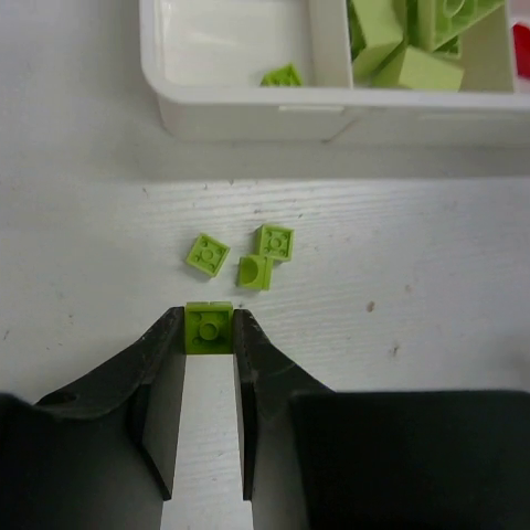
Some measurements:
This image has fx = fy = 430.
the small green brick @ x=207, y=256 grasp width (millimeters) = 16
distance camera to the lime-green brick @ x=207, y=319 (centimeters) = 15.0
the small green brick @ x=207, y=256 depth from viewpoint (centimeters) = 20.5
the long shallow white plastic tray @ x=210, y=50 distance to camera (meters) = 0.218
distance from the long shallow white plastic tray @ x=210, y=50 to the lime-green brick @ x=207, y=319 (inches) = 5.7
